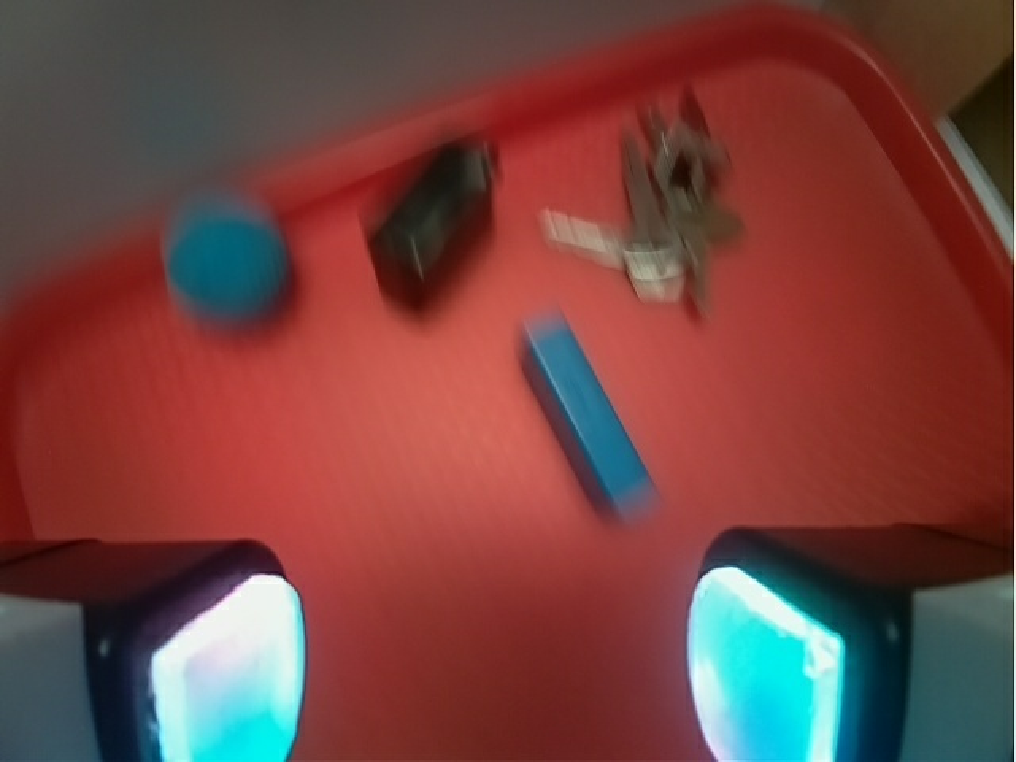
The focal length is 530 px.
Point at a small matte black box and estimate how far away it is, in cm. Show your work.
Location: (429, 223)
Edge pixels: (381, 287), (490, 149)
Apparent span = √((490 - 381)² + (287 - 149)²) = 176 px
True span ≈ 5.7 cm
Depth = focal length × true span / apparent span = 530 × 5.7 / 176 = 17.2 cm
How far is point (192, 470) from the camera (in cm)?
18.2
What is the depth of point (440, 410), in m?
0.187
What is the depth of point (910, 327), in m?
0.196
